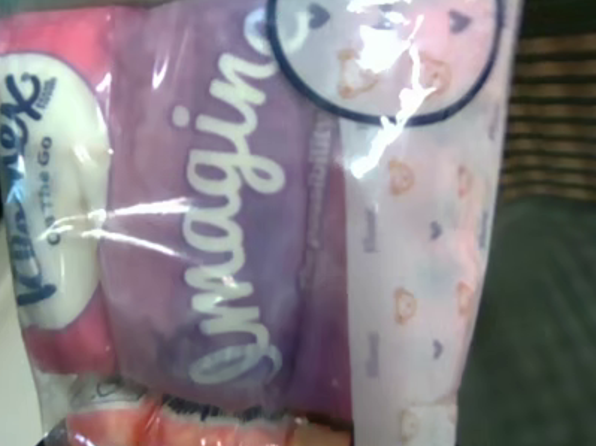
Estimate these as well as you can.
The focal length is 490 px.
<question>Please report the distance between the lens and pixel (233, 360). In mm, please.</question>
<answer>63 mm or so.</answer>
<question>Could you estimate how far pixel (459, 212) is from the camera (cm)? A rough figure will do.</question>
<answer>Approximately 6 cm.</answer>
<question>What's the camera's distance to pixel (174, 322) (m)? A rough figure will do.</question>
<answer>I'd say 0.06 m.</answer>
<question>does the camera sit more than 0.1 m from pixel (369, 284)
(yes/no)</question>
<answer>no</answer>
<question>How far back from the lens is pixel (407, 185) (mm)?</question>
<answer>Somewhere near 61 mm.</answer>
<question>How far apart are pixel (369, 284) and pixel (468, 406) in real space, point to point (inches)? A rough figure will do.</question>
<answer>Close to 18 in.</answer>
